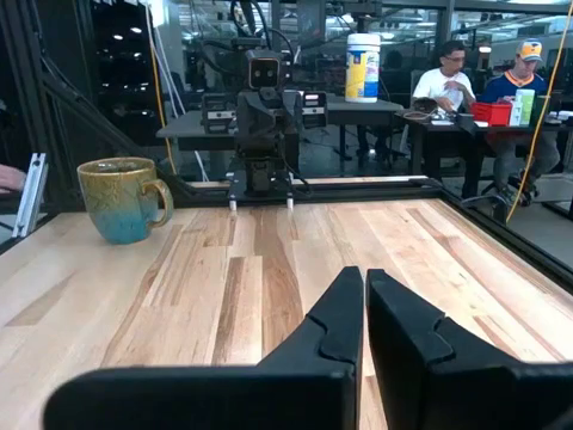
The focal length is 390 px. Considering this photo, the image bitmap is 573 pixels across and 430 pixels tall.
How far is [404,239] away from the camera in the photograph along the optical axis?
0.586 meters

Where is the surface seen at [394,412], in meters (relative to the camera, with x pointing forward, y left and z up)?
(0.075, -0.022, -0.039)

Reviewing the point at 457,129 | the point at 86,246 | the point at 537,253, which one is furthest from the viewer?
the point at 457,129

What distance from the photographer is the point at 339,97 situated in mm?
1384

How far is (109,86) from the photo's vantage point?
3.490m

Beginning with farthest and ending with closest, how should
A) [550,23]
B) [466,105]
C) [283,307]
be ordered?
[550,23] → [466,105] → [283,307]

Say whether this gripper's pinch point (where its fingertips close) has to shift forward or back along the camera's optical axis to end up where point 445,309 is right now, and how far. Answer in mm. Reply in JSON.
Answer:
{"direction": "forward", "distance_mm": 299}

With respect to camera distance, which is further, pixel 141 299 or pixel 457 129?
pixel 457 129

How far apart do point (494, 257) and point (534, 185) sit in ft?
10.700

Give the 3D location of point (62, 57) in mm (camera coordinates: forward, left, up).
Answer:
(2690, 1442, 1021)

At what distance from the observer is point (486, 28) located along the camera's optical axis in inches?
140.16

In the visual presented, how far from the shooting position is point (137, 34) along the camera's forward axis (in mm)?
3416

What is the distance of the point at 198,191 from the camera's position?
0.780 metres

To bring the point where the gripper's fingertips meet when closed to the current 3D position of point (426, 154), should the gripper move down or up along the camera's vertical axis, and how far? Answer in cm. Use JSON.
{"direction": "up", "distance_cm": 44.6}

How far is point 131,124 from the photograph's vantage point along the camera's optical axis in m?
3.611

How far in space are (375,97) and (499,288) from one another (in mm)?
972

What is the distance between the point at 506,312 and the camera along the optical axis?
0.395 meters

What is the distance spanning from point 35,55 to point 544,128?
277.5 centimetres

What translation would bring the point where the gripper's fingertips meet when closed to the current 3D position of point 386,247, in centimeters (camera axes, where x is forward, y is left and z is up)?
(45.3, -12.5, -3.0)

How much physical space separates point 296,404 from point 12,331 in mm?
468

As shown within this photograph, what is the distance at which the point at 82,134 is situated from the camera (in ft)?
2.331

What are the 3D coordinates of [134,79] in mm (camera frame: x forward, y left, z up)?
(3519, 1302, 1174)

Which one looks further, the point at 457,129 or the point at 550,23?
the point at 550,23

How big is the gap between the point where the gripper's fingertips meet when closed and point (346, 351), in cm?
4.8

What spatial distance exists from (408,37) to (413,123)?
170.3cm

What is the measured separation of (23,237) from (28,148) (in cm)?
16.8

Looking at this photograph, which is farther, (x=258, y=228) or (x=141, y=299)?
(x=258, y=228)
